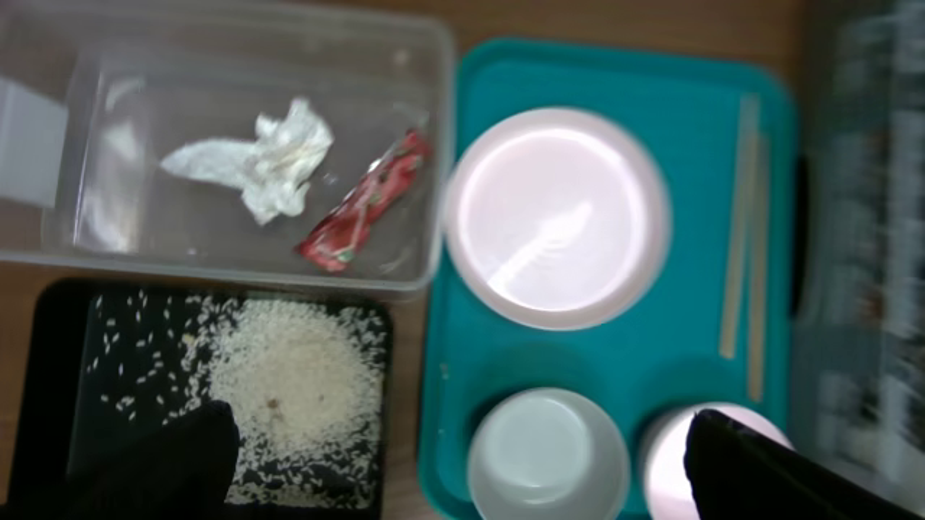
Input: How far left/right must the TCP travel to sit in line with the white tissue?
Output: Left: 15.3 centimeters.
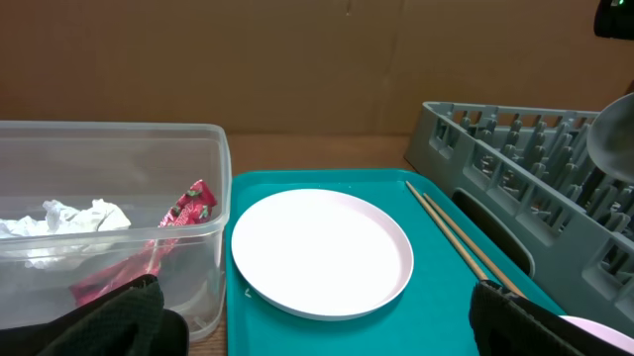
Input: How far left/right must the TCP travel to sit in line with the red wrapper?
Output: Left: 11.5 centimeters.
